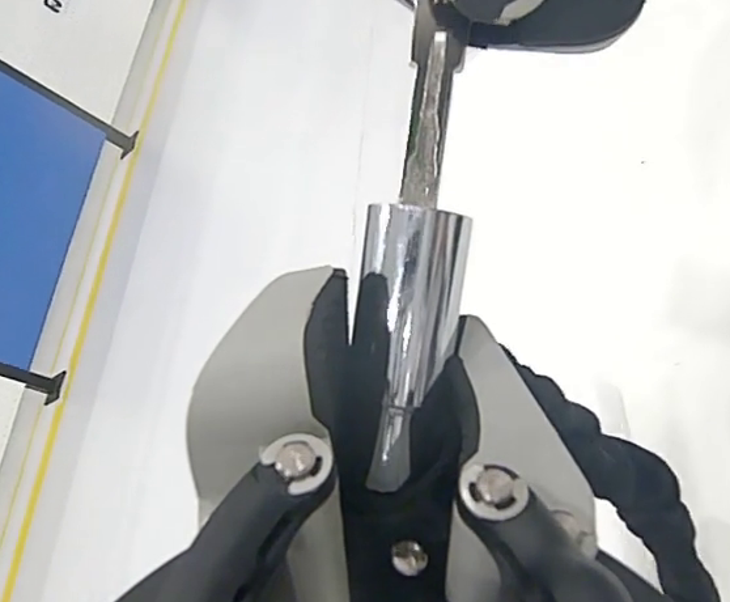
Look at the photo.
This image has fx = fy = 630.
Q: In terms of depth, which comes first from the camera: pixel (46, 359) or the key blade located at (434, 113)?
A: key blade located at (434, 113)
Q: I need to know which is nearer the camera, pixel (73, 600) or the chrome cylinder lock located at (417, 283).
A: chrome cylinder lock located at (417, 283)
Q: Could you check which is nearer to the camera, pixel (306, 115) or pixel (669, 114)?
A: pixel (669, 114)
